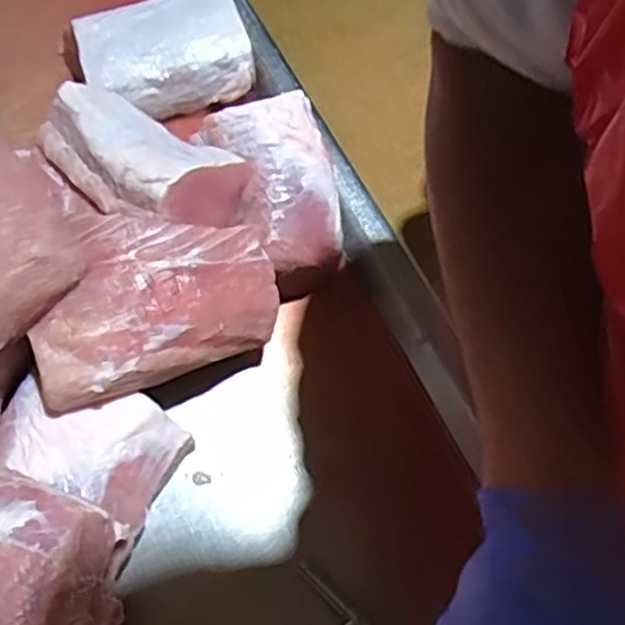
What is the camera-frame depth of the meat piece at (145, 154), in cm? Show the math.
Opposite edges: (44, 122), (236, 219)
Actual span across the view ≈ 17.6 cm
Apparent span = sqrt((236 - 44)^2 + (219 - 122)^2) = 215 px
Focal length ≈ 730 px
Distance from the camera = focal length * actual span / apparent span = 730 * 17.6 / 215 = 59.8 cm
